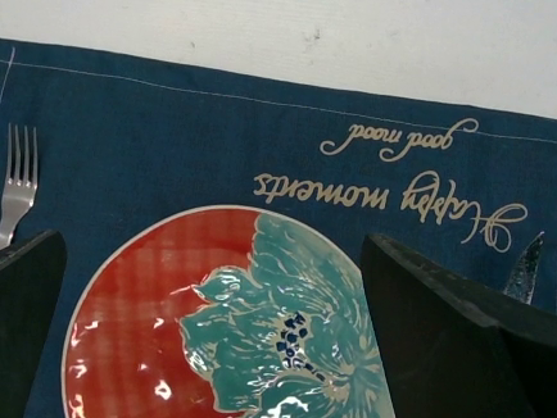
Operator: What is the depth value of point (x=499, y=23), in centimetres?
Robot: 39.4 centimetres
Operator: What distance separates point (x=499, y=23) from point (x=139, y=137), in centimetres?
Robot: 28.9 centimetres
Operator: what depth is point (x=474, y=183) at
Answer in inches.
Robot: 14.7 inches
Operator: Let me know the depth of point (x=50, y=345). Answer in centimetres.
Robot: 33.4 centimetres
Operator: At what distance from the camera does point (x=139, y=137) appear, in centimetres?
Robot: 35.9 centimetres
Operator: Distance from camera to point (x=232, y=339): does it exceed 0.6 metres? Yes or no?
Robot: no
